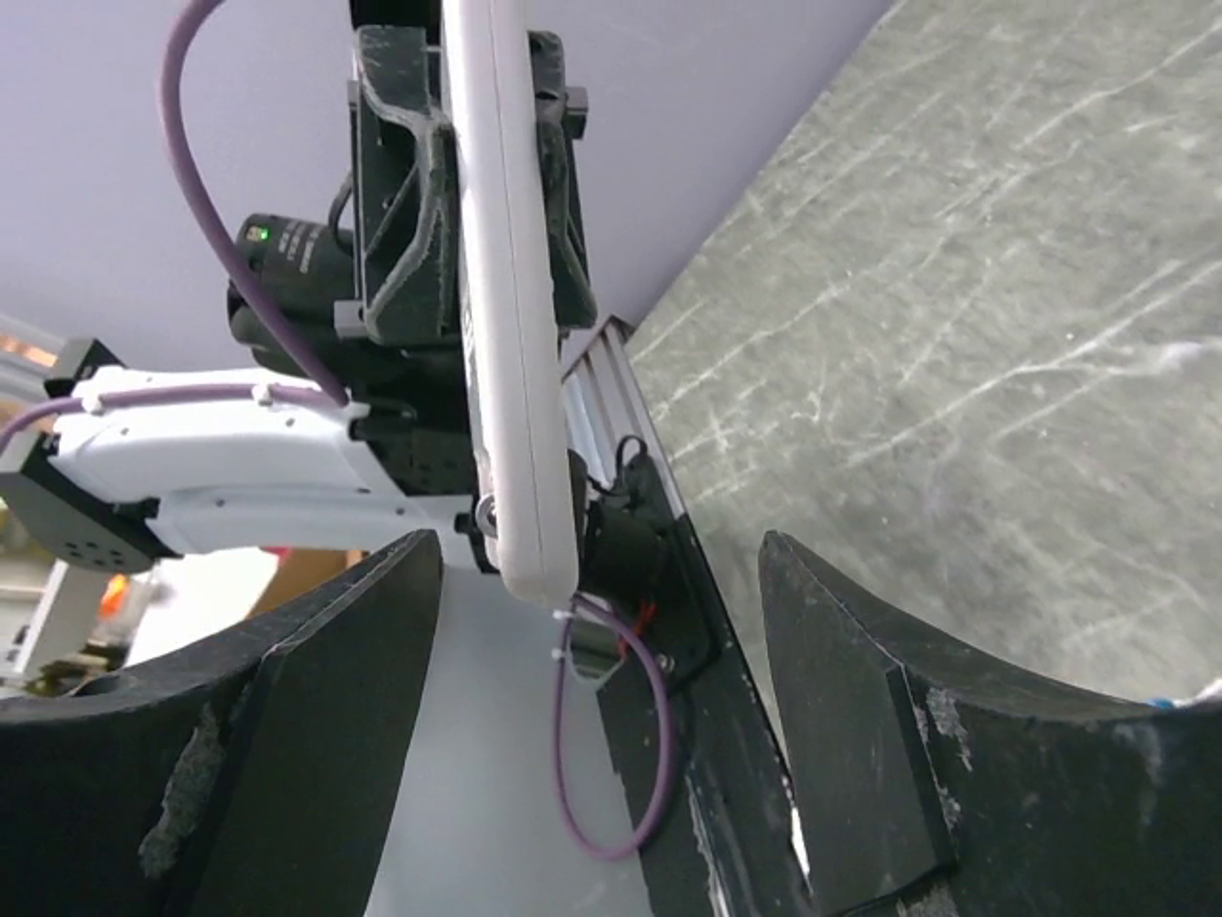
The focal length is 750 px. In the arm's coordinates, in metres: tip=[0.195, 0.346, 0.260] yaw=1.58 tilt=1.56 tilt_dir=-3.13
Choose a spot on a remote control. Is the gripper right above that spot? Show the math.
Remote control: at (506, 287)
Going straight down, the gripper lands at: (598, 547)
Gap right in the image ≈ 0.016 m, ignoring height (the point only appears left of the landing spot because of the viewpoint)
Gap up in the image ≈ 0.038 m
Image right, in the arm's axes = (cos(yaw), sin(yaw)) = (cos(1.58), sin(1.58)) = (-0.009, 1.000)
Image up, in the arm's axes = (-sin(yaw), cos(yaw)) = (-1.000, -0.009)
Move = gap right × image right + gap up × image up = 0.016 × (-0.009, 1.000) + 0.038 × (-1.000, -0.009) = (-0.038, 0.016) m
Goal = tip + move = (0.195, 0.346) + (-0.038, 0.016) = (0.157, 0.362) m
Length of the move = √((-0.038)² + 0.016²) = 0.041 m
Lined up (within 0.02 m)? 0.041 ≥ 0.02, so no
